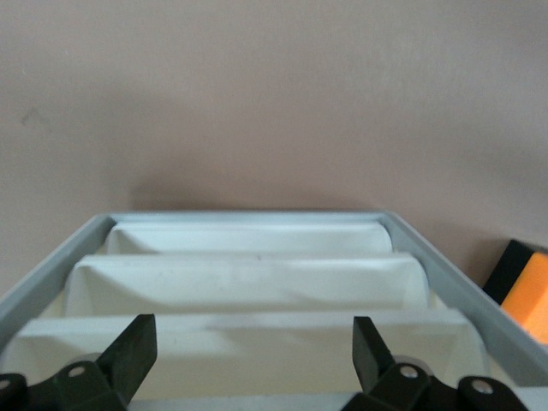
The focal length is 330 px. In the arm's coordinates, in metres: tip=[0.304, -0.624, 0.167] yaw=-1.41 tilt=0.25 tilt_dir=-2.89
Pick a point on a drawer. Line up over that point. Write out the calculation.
Drawer: at (241, 338)
Where the gripper would land: (256, 318)
Offset right in the picture ≈ -0.009 m
Offset up in the picture ≈ -0.011 m
Picture right, in the arm's axes = (cos(yaw), sin(yaw)) = (cos(-1.41), sin(-1.41)) = (0.160, -0.987)
Picture up, in the arm's axes = (-sin(yaw), cos(yaw)) = (0.987, 0.160)
Move = offset right · picture right + offset up · picture up = -0.009 · (0.160, -0.987) + (-0.011) · (0.987, 0.160) = (-0.012, 0.007) m
New position = tip + move = (0.304, -0.624) + (-0.012, 0.007) = (0.292, -0.617) m
Length of the move = √((-0.012)² + 0.007²) = 0.014 m
Lined up to begin with (within 0.02 m)? 0.014 < 0.02, so yes
